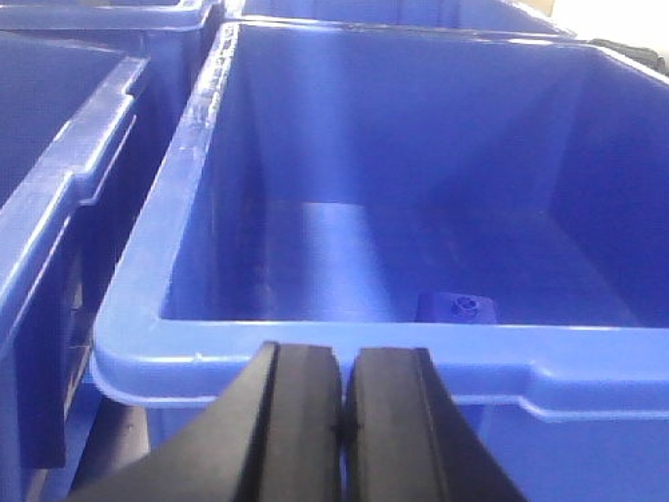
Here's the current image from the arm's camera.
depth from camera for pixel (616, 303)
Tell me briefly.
The depth is 52.7 centimeters.
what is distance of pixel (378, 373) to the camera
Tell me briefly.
Pixel (378, 373) sits about 10.8 centimeters away.
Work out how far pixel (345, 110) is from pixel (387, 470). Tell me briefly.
Roughly 55.8 centimeters.
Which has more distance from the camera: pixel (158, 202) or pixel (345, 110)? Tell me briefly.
The farther one is pixel (345, 110).
